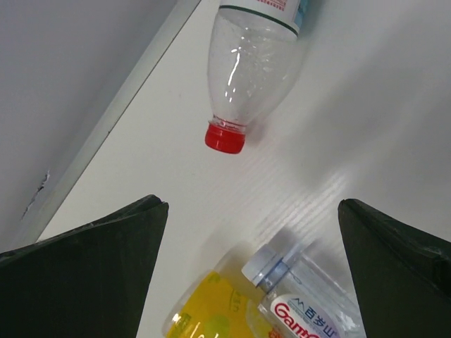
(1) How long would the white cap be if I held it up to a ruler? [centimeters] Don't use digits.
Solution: three centimetres
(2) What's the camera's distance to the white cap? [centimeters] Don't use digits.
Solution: twenty-four centimetres
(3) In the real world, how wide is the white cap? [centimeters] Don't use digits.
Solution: two centimetres
